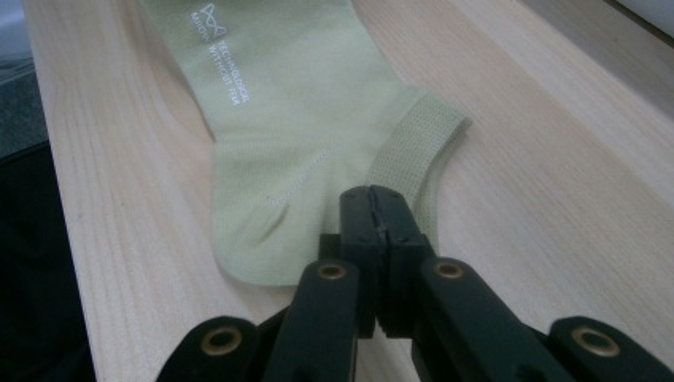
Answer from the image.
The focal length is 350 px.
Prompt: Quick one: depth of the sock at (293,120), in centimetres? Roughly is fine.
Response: That's 13 centimetres.

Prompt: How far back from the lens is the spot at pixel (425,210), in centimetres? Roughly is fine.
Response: Somewhere near 12 centimetres.

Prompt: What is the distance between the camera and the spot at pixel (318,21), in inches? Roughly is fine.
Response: 6 inches.

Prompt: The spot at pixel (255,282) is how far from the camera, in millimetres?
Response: Close to 98 millimetres.

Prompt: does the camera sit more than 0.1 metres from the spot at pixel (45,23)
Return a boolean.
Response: True

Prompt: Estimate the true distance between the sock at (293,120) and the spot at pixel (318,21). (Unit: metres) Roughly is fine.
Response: Straight line: 0.06 metres.

